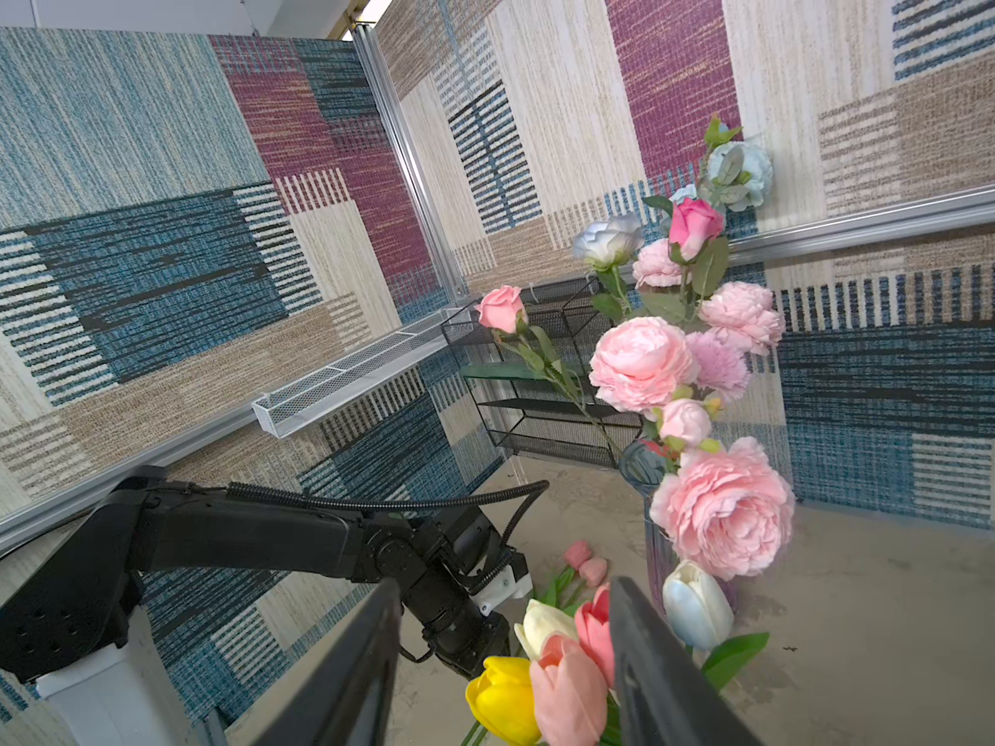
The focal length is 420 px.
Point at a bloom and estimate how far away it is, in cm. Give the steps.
Location: (721, 506)
Edges: (674, 548), (776, 473)
Apparent size = sqrt((776 - 674)**2 + (548 - 473)**2) = 127 px
Actual size ~ 6.9 cm
Distance = focal length * actual size / apparent size = 420 * 6.9 / 127 = 22.8 cm
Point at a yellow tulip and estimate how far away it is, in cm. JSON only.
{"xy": [502, 690], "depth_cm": 21.2}
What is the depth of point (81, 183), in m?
0.58
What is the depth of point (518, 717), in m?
0.21
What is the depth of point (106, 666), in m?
0.33
